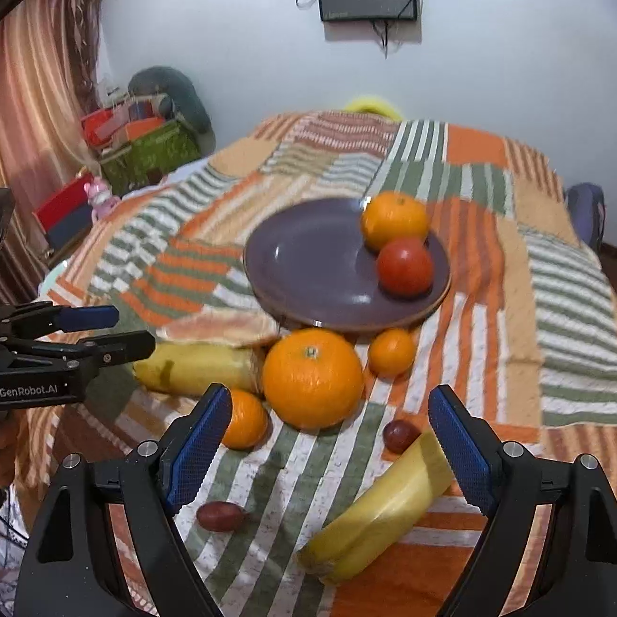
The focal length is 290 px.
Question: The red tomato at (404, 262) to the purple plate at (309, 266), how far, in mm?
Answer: About 92 mm.

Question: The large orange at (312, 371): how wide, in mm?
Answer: Approximately 59 mm.

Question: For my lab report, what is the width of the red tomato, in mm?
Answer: Around 46 mm across.

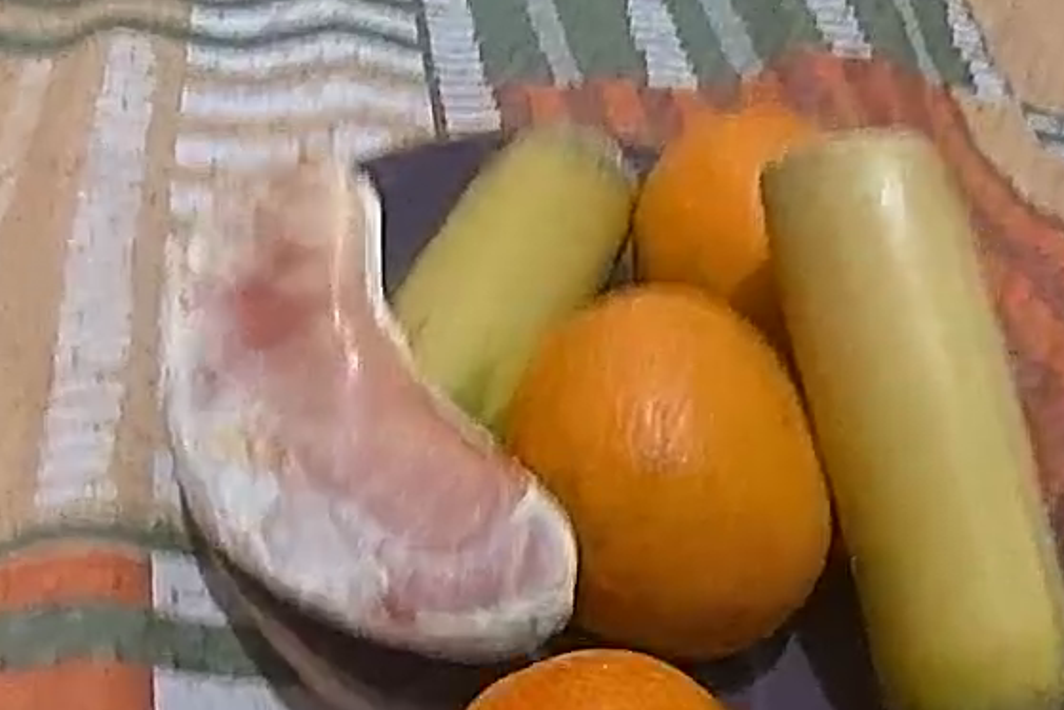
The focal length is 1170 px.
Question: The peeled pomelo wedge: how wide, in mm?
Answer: Approximately 43 mm.

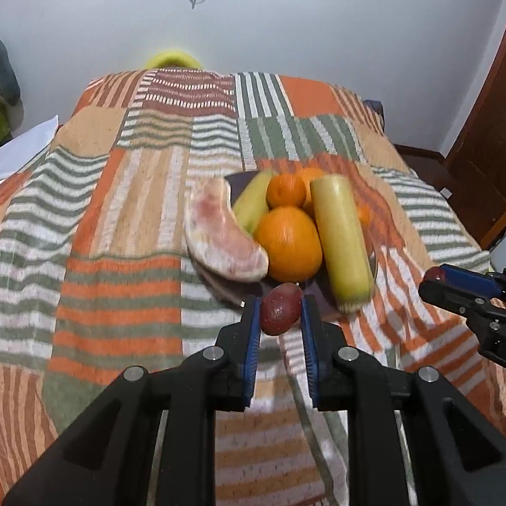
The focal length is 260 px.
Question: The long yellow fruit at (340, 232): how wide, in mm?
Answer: Approximately 34 mm.

